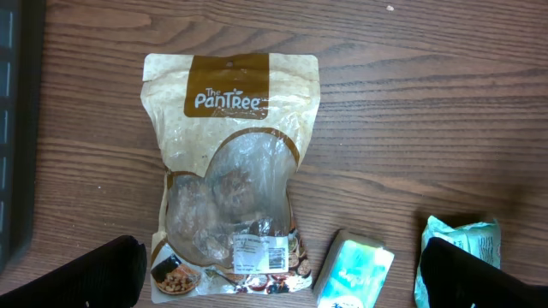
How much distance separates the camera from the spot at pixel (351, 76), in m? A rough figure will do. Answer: Estimated at 0.26 meters.
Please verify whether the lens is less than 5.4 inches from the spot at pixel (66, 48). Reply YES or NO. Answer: NO
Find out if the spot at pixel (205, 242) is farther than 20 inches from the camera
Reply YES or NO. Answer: NO
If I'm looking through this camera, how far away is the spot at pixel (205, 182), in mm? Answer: About 235 millimeters from the camera.
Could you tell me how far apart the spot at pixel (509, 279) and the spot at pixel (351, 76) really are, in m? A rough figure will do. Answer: Best guess: 0.22 meters.
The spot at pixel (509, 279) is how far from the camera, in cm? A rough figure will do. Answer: It's 6 centimeters away.
